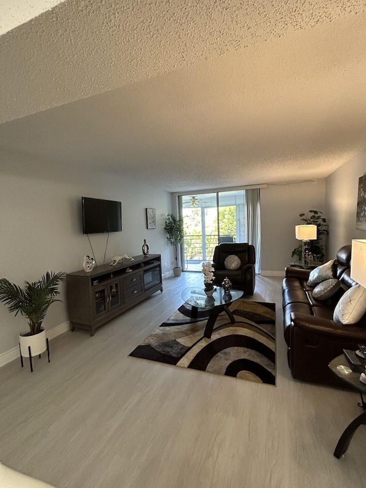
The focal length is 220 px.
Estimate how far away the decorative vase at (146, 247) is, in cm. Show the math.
Endpoints: (144, 239), (146, 256)
Real span ≈ 35.9 cm
Apparent span = sqrt((146 - 144)^2 + (256 - 239)^2) = 17 px
Distance = focal length * real span / apparent span = 220 * 35.9 / 17 = 464.6 cm
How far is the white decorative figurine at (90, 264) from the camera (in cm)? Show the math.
Endpoints: (87, 255), (87, 272)
Real span ≈ 24.3 cm
Apparent span = 272 - 255 = 17 px
Distance = focal length * real span / apparent span = 220 * 24.3 / 17 = 314.5 cm
